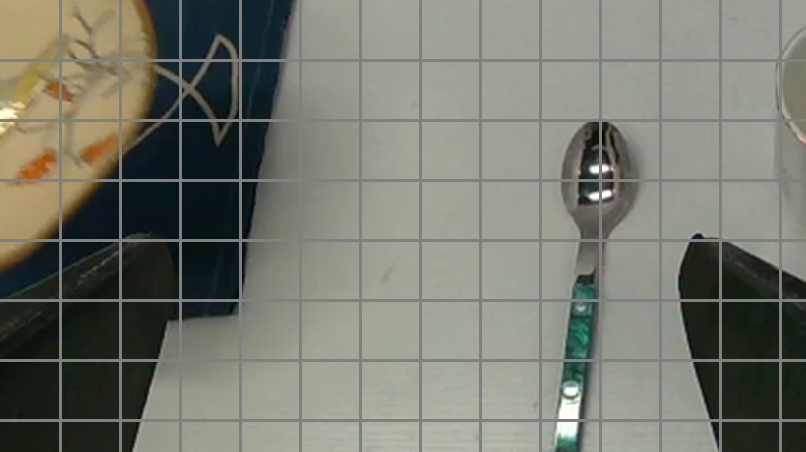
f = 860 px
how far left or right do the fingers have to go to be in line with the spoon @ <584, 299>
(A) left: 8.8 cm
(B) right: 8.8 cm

B

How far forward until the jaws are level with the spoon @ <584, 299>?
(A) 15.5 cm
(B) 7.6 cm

A

